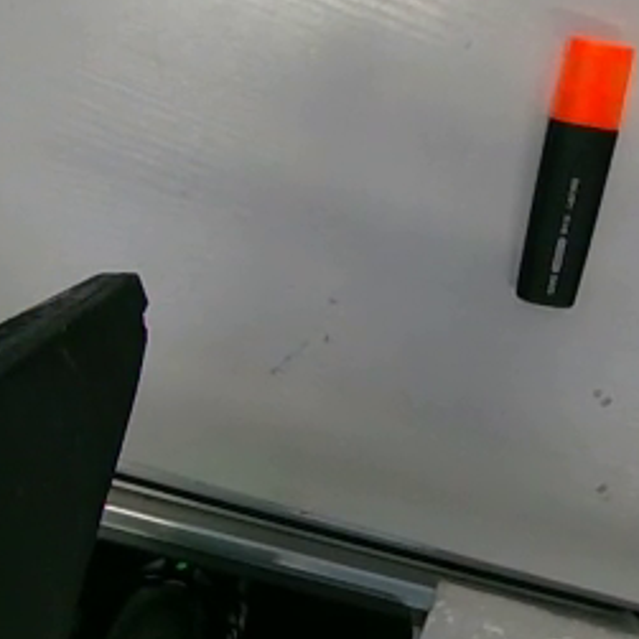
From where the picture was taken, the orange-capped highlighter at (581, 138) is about 38.1 centimetres away.
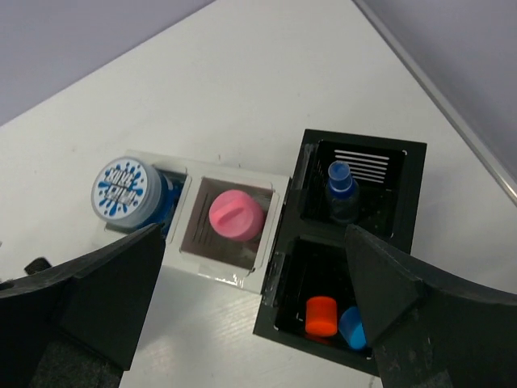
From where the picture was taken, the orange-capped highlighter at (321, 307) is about 27.1 centimetres away.
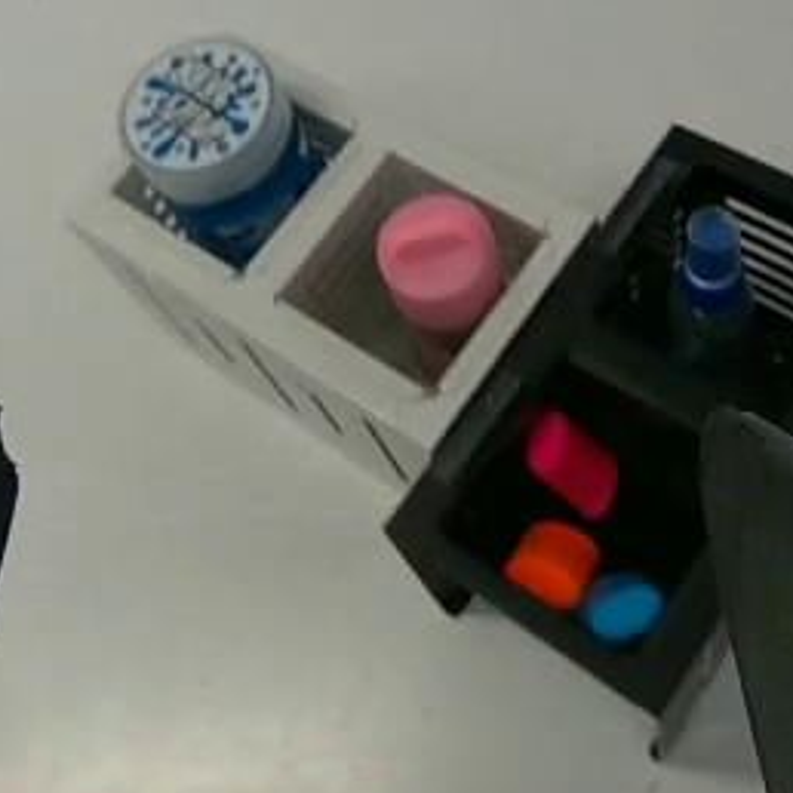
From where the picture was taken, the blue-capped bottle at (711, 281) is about 41.2 centimetres away.
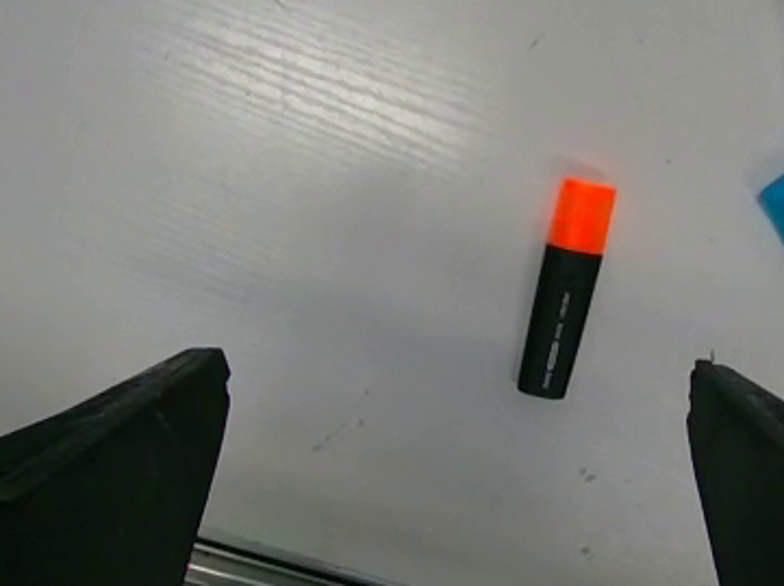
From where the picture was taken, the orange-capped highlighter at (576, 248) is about 39.9 centimetres away.
